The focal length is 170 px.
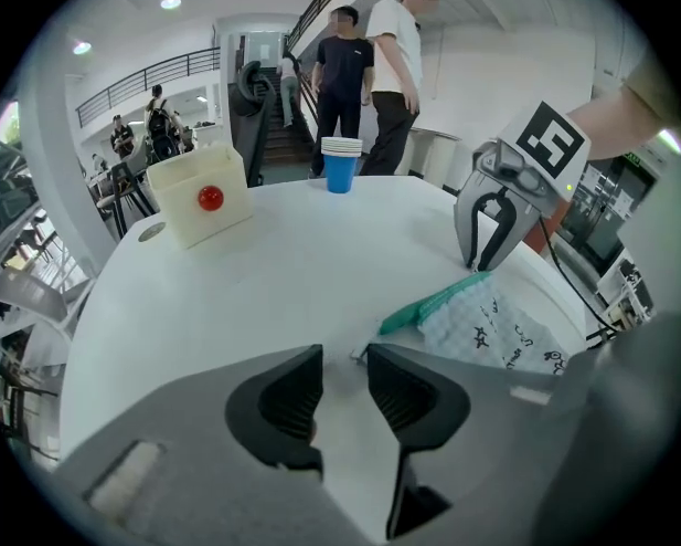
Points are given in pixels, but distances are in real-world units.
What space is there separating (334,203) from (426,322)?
234 mm

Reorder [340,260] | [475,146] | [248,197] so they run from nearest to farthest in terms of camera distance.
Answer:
1. [340,260]
2. [248,197]
3. [475,146]

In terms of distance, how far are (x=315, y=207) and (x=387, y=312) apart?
0.20 meters

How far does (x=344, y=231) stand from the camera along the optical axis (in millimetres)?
215

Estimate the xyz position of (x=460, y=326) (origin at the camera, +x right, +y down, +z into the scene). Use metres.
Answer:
(0.089, 0.041, 0.106)

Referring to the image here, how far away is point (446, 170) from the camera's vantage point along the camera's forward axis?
169.8cm

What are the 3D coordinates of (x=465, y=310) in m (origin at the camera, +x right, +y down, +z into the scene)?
(0.101, 0.031, 0.116)

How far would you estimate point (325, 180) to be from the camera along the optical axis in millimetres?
361

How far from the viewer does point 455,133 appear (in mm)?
1494

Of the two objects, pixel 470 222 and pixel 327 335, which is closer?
pixel 327 335

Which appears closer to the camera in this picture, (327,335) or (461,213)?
(327,335)

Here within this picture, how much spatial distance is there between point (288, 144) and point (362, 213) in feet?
10.57

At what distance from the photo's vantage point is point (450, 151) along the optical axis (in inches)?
59.90

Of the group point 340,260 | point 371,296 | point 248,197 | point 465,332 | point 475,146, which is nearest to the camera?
point 465,332

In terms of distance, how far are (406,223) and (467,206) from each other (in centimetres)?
10.0

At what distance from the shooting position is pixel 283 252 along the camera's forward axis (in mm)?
179

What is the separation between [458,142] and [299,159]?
2433 mm

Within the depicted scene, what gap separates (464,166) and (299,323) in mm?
2588

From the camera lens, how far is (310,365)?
0.296 ft

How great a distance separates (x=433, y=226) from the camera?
24.9 centimetres

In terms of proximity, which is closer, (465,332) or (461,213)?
(465,332)

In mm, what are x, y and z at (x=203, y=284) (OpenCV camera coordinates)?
(-136, 13, 139)

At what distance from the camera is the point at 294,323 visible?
12.5 cm
